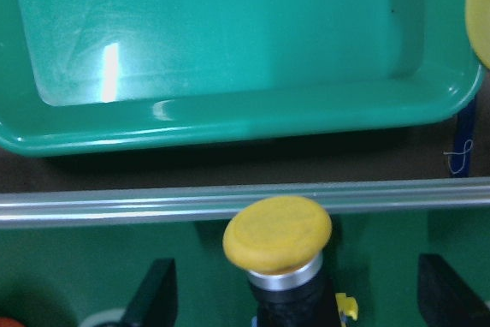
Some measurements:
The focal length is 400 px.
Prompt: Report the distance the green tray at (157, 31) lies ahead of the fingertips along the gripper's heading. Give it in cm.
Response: About 5.8cm.

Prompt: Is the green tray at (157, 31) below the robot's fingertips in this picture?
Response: No.

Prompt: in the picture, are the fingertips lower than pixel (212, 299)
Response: No.

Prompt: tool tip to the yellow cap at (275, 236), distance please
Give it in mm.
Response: About 31mm.

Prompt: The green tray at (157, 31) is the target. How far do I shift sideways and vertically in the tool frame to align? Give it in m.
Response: Left: 0.068m, up: 0.099m.

